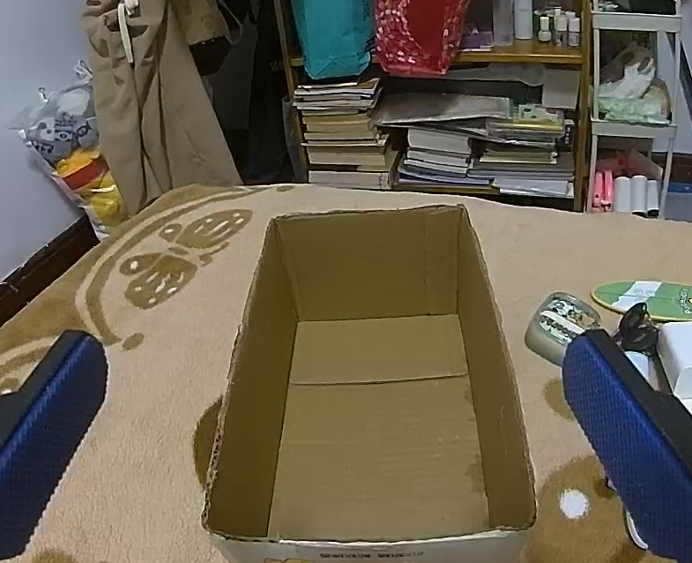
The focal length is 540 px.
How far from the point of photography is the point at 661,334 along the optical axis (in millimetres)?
371

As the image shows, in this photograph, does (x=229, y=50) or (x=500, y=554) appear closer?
(x=500, y=554)

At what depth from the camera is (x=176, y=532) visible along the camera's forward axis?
1.044 ft

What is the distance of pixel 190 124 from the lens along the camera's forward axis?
3.933ft

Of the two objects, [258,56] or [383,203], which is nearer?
[383,203]

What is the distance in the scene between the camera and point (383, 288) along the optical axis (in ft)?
1.415

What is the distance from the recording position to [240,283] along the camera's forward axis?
0.527m

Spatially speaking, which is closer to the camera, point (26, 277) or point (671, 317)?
point (671, 317)

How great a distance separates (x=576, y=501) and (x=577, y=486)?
0.037 feet

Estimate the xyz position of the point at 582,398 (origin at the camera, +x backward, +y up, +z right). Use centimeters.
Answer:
(-10.3, -2.6, 4.8)

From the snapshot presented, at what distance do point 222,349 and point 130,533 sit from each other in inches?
7.15

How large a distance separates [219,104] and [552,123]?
0.814 meters

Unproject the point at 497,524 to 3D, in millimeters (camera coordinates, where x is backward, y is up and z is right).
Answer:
(-279, -140, 84)

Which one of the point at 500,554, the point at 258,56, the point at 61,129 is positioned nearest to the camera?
the point at 500,554

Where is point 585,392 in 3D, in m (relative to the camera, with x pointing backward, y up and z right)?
(-0.102, -0.024, 0.048)

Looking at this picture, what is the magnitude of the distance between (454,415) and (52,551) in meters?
0.296

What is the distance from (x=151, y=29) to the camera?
103.1 cm

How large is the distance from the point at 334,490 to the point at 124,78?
3.483ft

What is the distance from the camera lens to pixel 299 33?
109.2 cm

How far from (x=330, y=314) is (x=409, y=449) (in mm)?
142

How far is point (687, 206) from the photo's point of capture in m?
1.228

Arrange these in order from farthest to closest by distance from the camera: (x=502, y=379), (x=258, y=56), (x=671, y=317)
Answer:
(x=258, y=56)
(x=671, y=317)
(x=502, y=379)

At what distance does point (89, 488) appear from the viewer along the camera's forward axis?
34.6 cm
